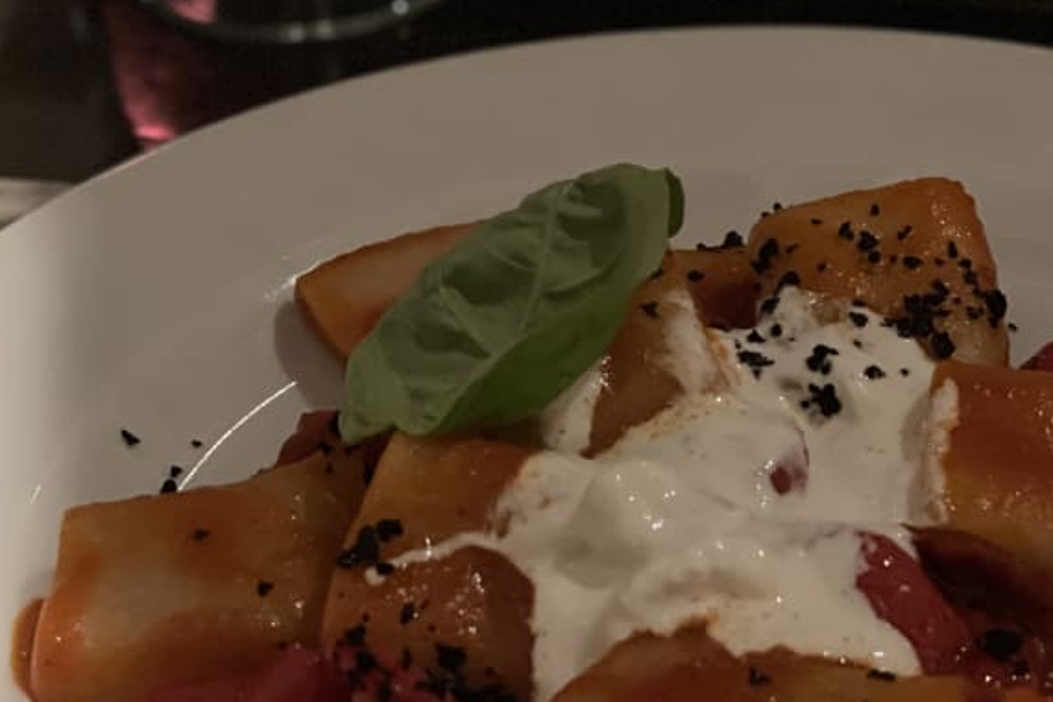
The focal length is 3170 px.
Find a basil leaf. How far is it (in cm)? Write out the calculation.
Pixel: (512, 307)
Opposite edges: (346, 436), (678, 181)
Span in pixels = √((678 − 346)² + (436 − 181)²) = 419 px
Physical span ≈ 6.0 cm
Depth = focal length × physical span ÷ span in pixels = 3170 × 6.0 ÷ 419 = 45.4 cm
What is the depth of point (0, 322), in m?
0.484
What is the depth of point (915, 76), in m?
0.532
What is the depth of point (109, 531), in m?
0.452
